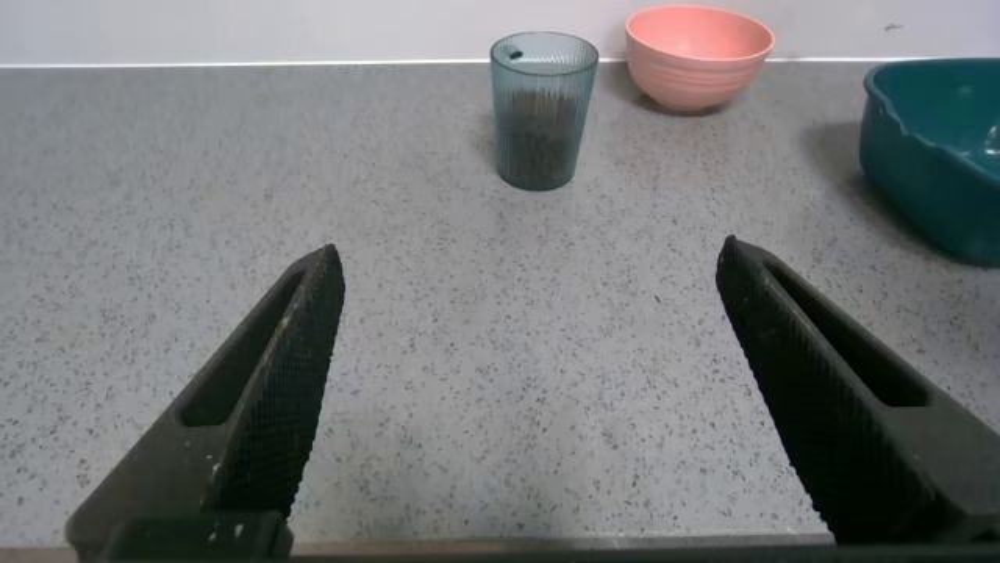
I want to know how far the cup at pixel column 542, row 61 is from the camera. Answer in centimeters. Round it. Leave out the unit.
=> 43
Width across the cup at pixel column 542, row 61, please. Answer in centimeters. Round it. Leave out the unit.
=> 7
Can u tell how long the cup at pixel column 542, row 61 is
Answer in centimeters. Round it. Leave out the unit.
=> 13
